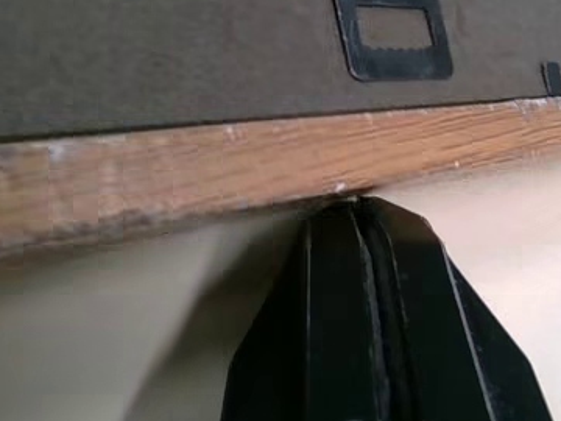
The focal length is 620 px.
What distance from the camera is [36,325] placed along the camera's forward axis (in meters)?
0.083

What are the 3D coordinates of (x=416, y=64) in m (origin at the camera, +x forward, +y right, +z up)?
(0.094, 0.021, 0.023)

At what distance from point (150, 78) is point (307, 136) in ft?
0.066

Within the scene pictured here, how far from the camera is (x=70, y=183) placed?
63mm

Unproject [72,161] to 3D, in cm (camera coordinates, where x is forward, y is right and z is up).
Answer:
(6.3, -2.1, 0.5)

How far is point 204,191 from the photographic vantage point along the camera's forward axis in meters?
0.068

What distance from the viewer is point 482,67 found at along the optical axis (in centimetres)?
10.2

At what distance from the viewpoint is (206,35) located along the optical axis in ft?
0.248

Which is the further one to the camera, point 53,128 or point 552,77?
point 552,77

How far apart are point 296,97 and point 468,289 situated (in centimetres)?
3.2

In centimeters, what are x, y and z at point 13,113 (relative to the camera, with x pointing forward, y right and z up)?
(6.4, -2.7, 1.0)

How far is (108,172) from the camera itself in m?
0.064

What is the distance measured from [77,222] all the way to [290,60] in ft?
0.116

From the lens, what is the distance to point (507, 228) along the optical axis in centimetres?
12.8

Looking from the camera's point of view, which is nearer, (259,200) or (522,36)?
(259,200)

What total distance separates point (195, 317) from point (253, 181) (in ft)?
0.092

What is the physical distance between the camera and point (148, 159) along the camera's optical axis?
0.217 ft

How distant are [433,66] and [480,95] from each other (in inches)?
0.40

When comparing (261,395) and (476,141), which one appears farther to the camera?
(476,141)

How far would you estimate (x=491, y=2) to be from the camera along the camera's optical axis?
0.108m

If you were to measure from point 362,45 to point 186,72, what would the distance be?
0.029 metres
